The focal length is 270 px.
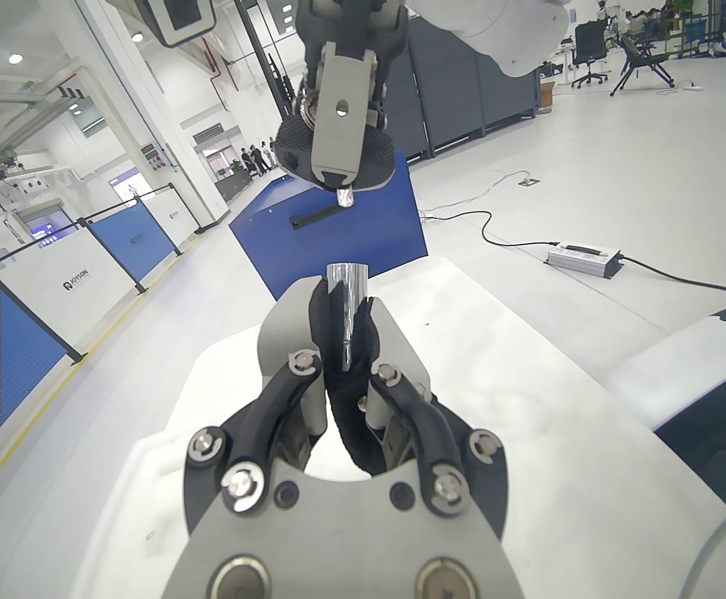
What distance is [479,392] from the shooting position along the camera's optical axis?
31.0 cm

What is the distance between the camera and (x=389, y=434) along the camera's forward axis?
0.280 ft

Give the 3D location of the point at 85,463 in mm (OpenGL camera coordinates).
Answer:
(-1432, -869, -1364)

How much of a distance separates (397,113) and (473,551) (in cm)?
428.6

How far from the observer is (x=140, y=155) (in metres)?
4.80

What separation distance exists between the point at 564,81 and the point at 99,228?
782.6 centimetres

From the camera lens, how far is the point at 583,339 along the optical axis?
95.5 cm

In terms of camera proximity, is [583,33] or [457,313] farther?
[583,33]

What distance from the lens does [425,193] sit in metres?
2.83

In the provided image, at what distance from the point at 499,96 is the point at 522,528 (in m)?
4.78

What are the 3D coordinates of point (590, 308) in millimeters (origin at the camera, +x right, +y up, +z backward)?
(978, -15, -1042)

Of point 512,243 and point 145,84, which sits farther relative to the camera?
point 145,84

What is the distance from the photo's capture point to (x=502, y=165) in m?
2.62

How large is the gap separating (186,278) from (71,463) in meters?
2.47

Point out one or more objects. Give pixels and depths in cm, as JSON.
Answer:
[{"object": "key", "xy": [343, 195], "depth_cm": 12.9}]

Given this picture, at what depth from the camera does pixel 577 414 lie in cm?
25.1

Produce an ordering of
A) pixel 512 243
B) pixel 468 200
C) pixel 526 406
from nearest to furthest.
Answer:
1. pixel 526 406
2. pixel 512 243
3. pixel 468 200

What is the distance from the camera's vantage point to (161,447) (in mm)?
375
